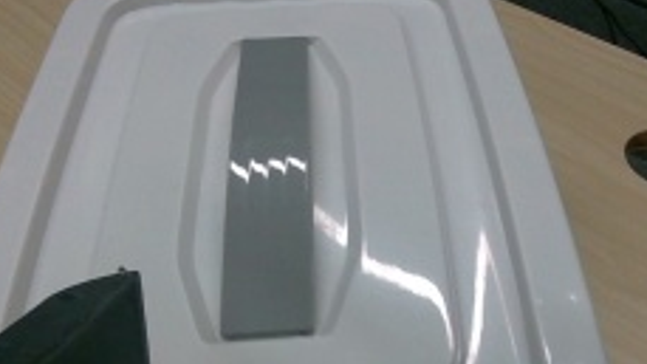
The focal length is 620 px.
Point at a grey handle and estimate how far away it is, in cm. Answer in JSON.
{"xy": [266, 184], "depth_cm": 19.5}
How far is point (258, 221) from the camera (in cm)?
18.8
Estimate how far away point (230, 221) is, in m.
0.189
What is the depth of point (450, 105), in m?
0.215
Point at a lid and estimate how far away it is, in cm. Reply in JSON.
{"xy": [120, 128], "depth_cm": 21.4}
